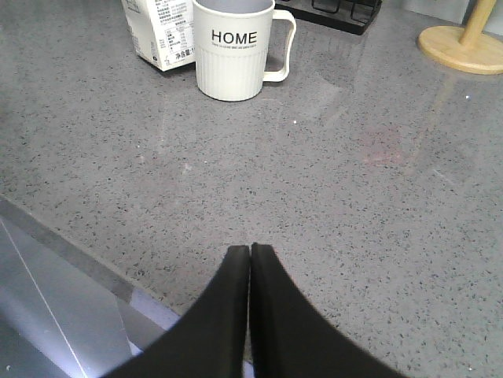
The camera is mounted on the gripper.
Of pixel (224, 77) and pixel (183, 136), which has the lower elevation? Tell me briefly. Pixel (183, 136) is lower.
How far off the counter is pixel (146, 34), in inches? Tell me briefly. It's 1.9 inches up.
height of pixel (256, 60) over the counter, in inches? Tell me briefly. It's 1.8 inches up.
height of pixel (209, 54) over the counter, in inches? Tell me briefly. It's 2.0 inches up.
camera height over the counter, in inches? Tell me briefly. The camera is at 9.2 inches.
